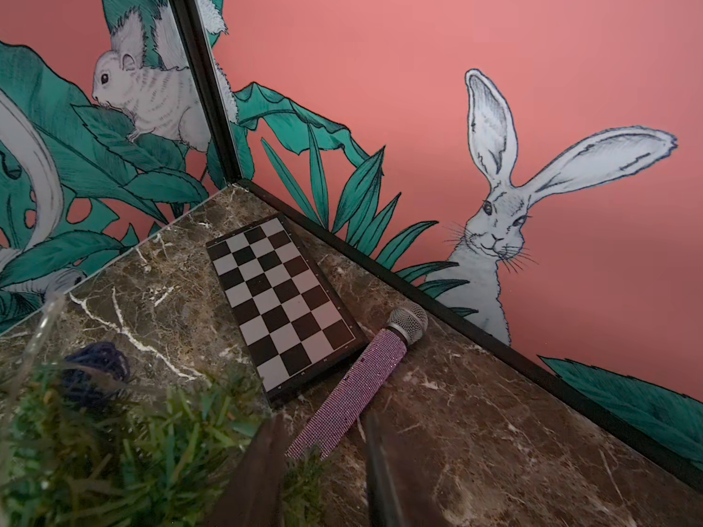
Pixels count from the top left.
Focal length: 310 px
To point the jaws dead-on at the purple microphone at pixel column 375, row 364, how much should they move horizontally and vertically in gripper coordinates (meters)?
right: 0.07 m, down: 0.19 m
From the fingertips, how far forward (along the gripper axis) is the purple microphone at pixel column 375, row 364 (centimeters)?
22 cm
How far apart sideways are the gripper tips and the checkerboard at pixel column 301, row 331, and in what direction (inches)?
left: 1 in
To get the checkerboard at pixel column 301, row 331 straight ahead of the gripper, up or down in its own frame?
down
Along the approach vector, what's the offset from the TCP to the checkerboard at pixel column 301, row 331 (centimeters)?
27 cm
